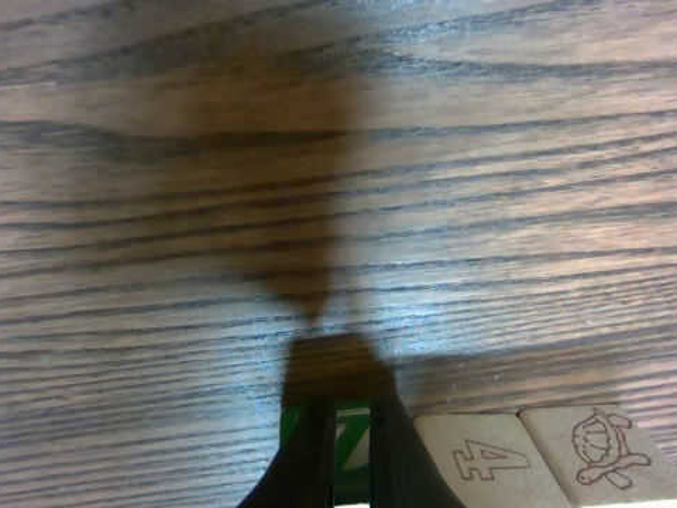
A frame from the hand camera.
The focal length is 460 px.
Q: Looking at this photo, would you say the point at <154, 153> is nearer to the camera than the turtle at <598, 450>? Answer yes or no.
A: yes
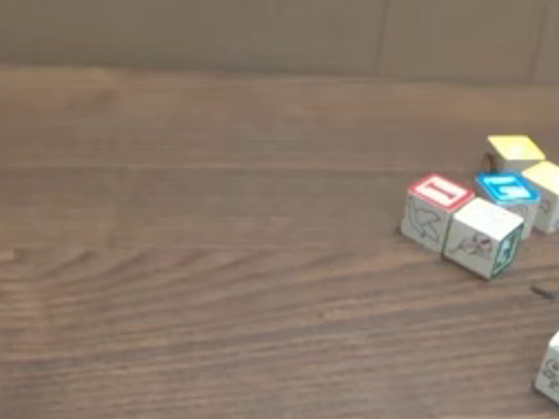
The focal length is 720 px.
Q: Looking at this photo, would you say the point at <424, 23> is nearer to the camera than the point at <293, 331>? Answer yes or no.
A: no
